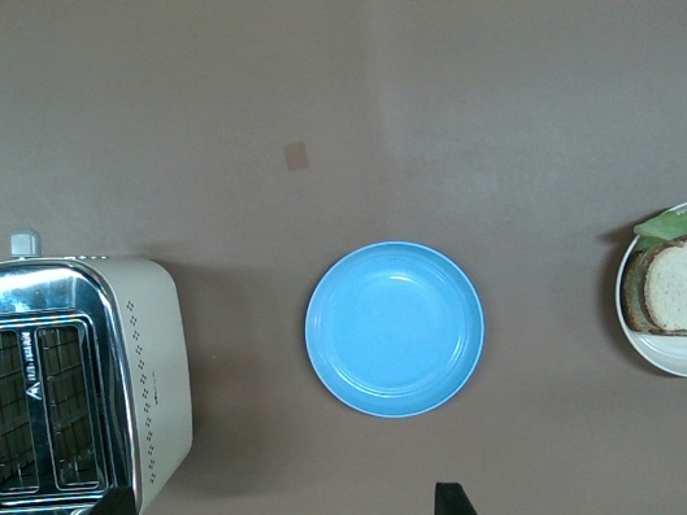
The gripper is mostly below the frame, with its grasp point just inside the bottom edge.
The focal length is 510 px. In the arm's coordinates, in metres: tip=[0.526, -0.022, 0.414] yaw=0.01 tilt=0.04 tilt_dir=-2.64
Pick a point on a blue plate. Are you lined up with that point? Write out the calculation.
Blue plate: pixel (392, 318)
Spot straight below the gripper: (326, 318)
Gap right in the picture ≈ 0.075 m
Gap up in the picture ≈ -0.002 m
Picture right, in the arm's axes = (cos(yaw), sin(yaw)) = (cos(0.01), sin(0.01)) = (1.000, 0.010)
Picture up, in the arm's axes = (-sin(yaw), cos(yaw)) = (-0.010, 1.000)
Move = gap right · picture right + gap up · picture up = 0.075 · (1.000, 0.010) + (-0.002) · (-0.010, 1.000) = (0.075, -0.001) m
Goal = tip + move = (0.526, -0.022) + (0.075, -0.001) = (0.601, -0.023) m
Distance to move = √(0.075² + (-0.001)²) = 0.075 m
Lined up (within 0.02 m)? 0.075 ≥ 0.02, so no
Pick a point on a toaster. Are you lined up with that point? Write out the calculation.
Toaster: pixel (66, 375)
Spot straight below the gripper: (326, 318)
Gap right in the picture ≈ -0.222 m
Gap up in the picture ≈ -0.027 m
Picture right, in the arm's axes = (cos(yaw), sin(yaw)) = (cos(0.01), sin(0.01)) = (1.000, 0.010)
Picture up, in the arm's axes = (-sin(yaw), cos(yaw)) = (-0.010, 1.000)
Move = gap right · picture right + gap up · picture up = -0.222 · (1.000, 0.010) + (-0.027) · (-0.010, 1.000) = (-0.222, -0.029) m
Goal = tip + move = (0.526, -0.022) + (-0.222, -0.029) = (0.304, -0.051) m
Distance to move = √((-0.222)² + (-0.029)²) = 0.224 m
Lined up (within 0.02 m)? 0.224 ≥ 0.02, so no
